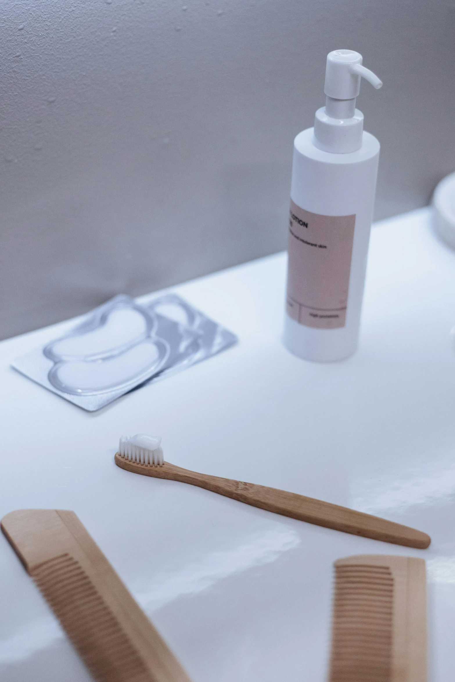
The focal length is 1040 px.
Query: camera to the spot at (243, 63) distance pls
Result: 68.1 centimetres
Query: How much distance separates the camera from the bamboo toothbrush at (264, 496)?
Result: 57.7 centimetres
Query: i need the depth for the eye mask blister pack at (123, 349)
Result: 68.7 centimetres
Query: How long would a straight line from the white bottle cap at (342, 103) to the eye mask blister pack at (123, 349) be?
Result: 21.4 centimetres
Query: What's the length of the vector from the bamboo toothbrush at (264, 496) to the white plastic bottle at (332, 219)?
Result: 17.4 centimetres
